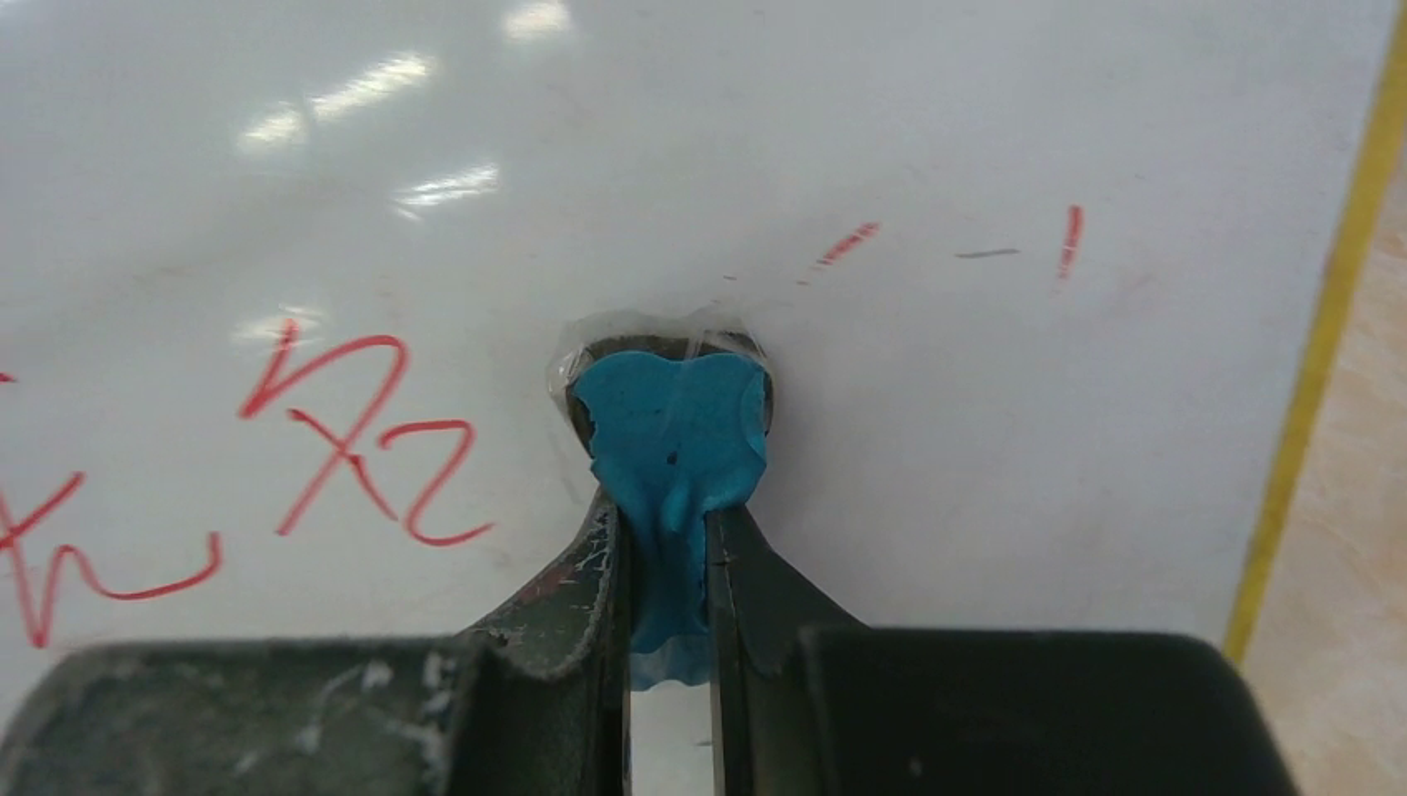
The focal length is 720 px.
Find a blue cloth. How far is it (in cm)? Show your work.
Location: (676, 446)
Endpoints: (669, 361), (675, 679)
Size in pixels = √((675 - 669)² + (679 - 361)²) = 318 px
Physical size ≈ 5.7 cm
Depth = focal length × physical size / size in pixels = 720 × 5.7 / 318 = 12.9 cm
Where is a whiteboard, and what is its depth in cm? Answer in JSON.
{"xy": [437, 181], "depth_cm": 12.3}
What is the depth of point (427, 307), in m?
0.132
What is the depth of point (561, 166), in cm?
12.0
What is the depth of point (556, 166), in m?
0.120
